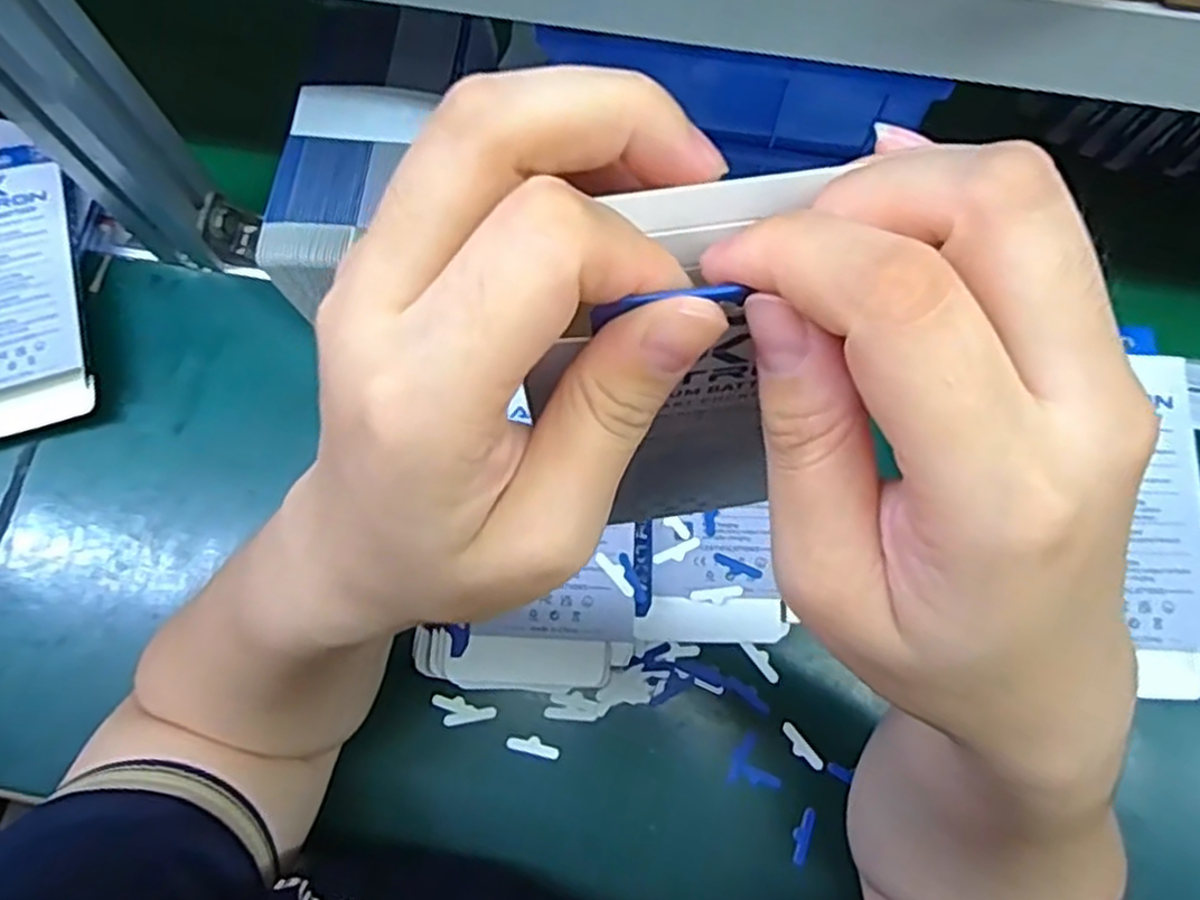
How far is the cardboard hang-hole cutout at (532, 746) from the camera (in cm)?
39.9
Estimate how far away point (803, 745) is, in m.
0.395
